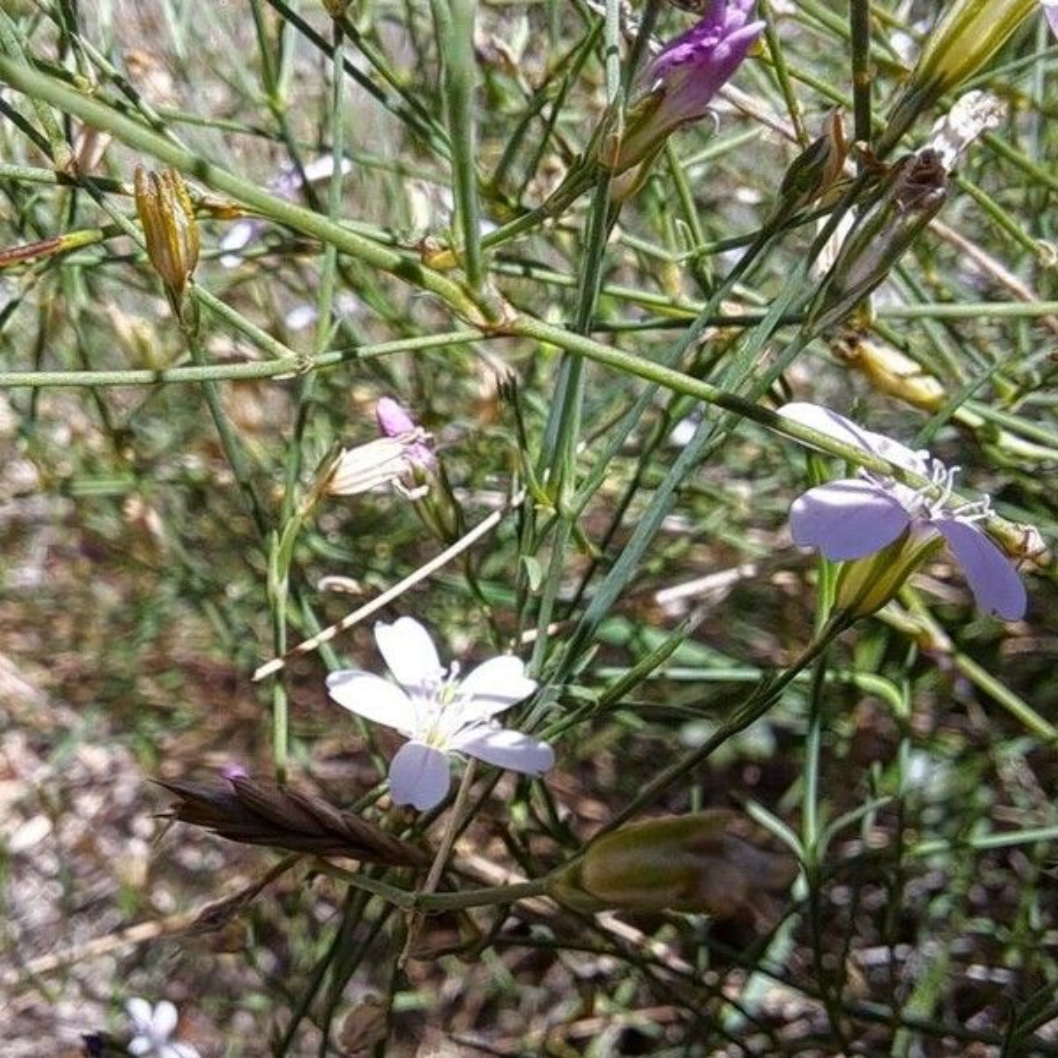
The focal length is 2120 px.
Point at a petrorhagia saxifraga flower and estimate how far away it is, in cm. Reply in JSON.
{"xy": [896, 524], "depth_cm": 8.3}
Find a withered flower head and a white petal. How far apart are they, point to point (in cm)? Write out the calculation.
Withered flower head: at (286, 822), depth ≈ 8.1 cm
White petal: at (852, 434), depth ≈ 8.7 cm
Gap across the image ≈ 2.7 cm
Depth gap = 8.7 − 8.1 = 0.6 cm
Straight-line distance = √(gap across the image² + depth gap²) = √(2.7² + 0.6²) = 2.8 cm
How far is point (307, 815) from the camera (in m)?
0.082
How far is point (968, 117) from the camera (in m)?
0.093
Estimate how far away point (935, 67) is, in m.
0.081
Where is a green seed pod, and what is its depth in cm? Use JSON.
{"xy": [676, 868], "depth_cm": 7.8}
